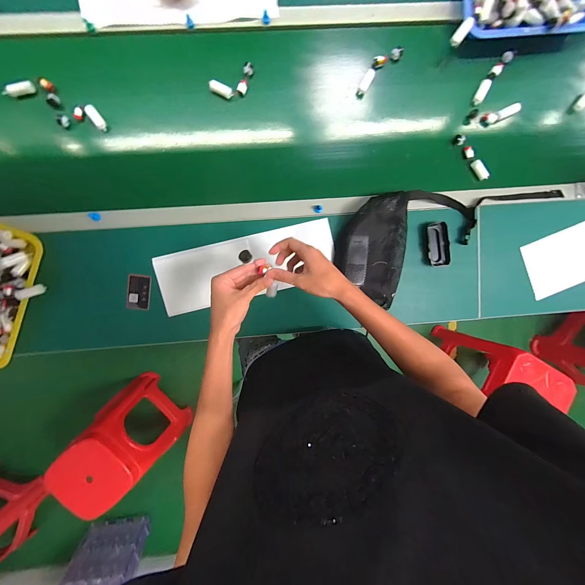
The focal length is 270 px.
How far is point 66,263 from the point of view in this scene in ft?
2.281

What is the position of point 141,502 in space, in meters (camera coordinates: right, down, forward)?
(-0.906, 1.259, 1.593)

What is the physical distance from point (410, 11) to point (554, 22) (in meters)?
0.331

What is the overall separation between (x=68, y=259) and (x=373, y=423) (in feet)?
2.684

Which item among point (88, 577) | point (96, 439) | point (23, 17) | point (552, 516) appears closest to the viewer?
point (552, 516)

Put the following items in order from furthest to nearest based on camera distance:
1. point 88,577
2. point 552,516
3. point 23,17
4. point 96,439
point 88,577 → point 96,439 → point 23,17 → point 552,516

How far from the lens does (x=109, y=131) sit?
633mm

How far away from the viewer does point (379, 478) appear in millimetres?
227

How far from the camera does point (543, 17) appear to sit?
621mm

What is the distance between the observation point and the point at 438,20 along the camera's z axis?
2.104ft

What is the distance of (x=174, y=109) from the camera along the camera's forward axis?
25.66 inches

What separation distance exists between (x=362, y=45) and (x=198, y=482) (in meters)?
0.945

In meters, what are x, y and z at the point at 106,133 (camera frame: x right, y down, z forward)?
(-0.444, -0.380, 0.633)

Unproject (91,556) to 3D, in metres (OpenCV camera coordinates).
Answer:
(-1.056, 1.381, 1.389)

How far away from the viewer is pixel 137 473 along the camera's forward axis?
106.4 cm

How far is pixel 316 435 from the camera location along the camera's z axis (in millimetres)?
298

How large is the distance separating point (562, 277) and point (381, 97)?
124.1 centimetres

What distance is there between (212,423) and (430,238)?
0.662 m

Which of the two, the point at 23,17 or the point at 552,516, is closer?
the point at 552,516

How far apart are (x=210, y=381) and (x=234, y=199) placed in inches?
21.95

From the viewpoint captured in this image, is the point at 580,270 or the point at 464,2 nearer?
the point at 464,2

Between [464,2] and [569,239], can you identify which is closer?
[464,2]

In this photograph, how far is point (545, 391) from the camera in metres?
1.015
